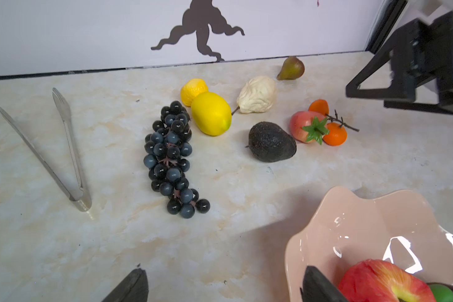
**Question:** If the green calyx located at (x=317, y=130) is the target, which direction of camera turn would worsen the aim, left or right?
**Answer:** left

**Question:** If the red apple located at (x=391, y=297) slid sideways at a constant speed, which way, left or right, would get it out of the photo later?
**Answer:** left

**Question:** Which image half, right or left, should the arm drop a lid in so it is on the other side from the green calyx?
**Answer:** left

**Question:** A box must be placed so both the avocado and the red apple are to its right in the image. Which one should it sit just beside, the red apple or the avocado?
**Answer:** the avocado

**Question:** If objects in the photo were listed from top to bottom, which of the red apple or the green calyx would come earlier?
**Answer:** the green calyx

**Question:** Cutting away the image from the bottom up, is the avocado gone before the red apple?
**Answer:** no

